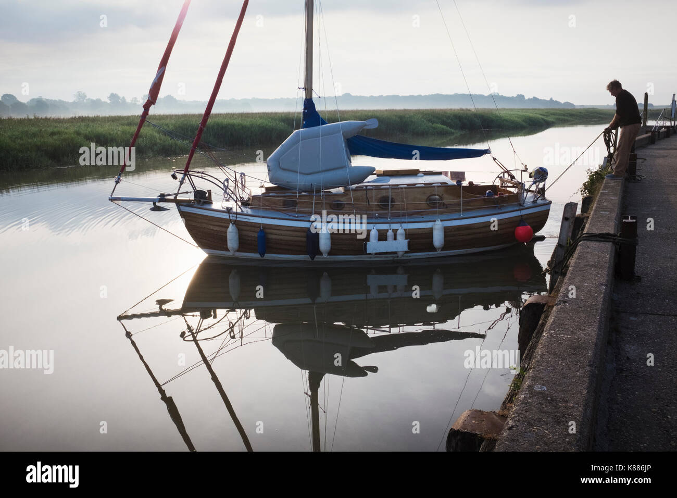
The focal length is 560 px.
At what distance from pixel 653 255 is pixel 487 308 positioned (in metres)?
3.61

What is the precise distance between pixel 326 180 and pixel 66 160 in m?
22.5

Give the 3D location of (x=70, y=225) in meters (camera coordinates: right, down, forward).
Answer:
(-8.10, -0.70, 16.75)

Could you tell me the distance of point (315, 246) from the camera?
12828 millimetres

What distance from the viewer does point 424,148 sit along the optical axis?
555 inches

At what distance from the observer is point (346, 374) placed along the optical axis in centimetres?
836

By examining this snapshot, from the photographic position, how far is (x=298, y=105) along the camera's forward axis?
14000 mm

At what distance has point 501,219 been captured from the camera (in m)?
13.8

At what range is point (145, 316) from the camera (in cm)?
1070

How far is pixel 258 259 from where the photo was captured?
13.6 meters

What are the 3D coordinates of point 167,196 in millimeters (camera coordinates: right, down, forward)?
(-4200, -1298, 13633)

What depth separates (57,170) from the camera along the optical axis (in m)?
28.5

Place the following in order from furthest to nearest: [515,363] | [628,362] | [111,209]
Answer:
1. [111,209]
2. [515,363]
3. [628,362]

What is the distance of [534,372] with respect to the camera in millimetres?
4469

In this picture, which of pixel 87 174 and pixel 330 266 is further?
pixel 87 174

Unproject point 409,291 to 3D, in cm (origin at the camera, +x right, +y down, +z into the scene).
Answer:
(152, 92, 1188)

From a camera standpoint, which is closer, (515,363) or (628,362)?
(628,362)

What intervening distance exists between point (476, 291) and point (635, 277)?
509cm

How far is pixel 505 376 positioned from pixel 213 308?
6.01m

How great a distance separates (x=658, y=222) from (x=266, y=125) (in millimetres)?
35158

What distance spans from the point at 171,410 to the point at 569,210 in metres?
7.48

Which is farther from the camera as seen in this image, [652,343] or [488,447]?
[652,343]
